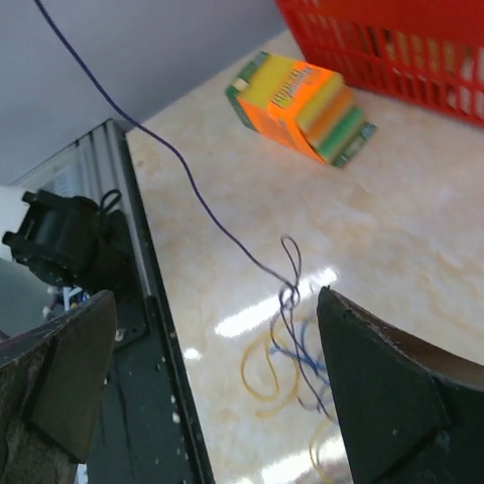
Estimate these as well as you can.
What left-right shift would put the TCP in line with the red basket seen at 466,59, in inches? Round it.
8 inches to the right, approximately.
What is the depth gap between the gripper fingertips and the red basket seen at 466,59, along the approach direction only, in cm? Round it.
Approx. 25 centimeters.
